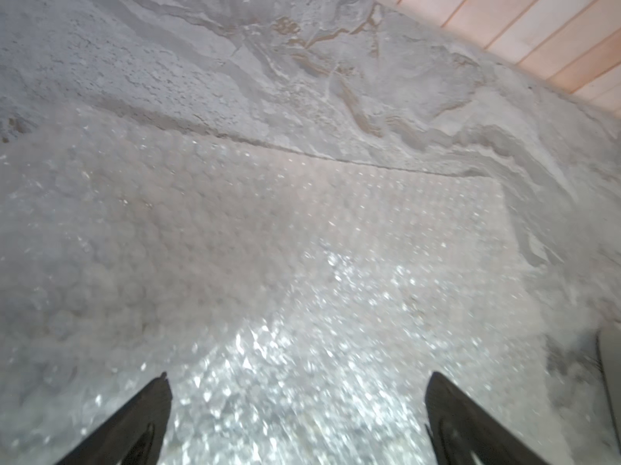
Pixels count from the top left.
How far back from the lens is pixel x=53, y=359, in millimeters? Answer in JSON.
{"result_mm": 117}
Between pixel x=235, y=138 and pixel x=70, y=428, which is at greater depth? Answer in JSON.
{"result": "pixel x=235, y=138"}
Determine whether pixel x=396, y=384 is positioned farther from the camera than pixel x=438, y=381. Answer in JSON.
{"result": true}
